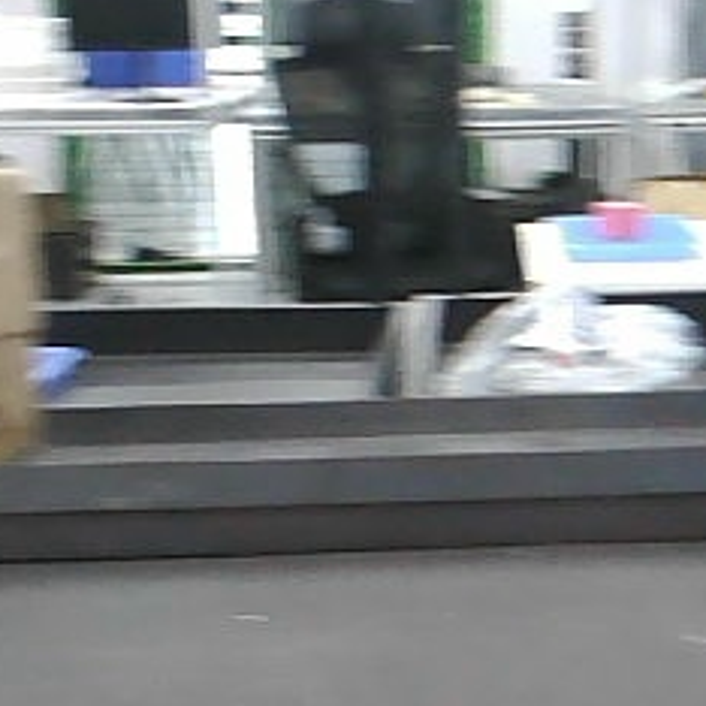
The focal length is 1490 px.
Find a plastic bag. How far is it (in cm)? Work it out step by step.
Pixel: (553, 339)
Endpoints: (464, 342), (694, 337)
Span in pixels = √((694 - 464)² + (342 - 337)²) = 230 px
Physical span ≈ 28.0 cm
Depth = focal length · physical span / span in pixels = 1490 · 28.0 / 230 = 181.4 cm
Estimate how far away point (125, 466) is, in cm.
104.8
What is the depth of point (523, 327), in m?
1.819
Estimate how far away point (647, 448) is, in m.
1.064
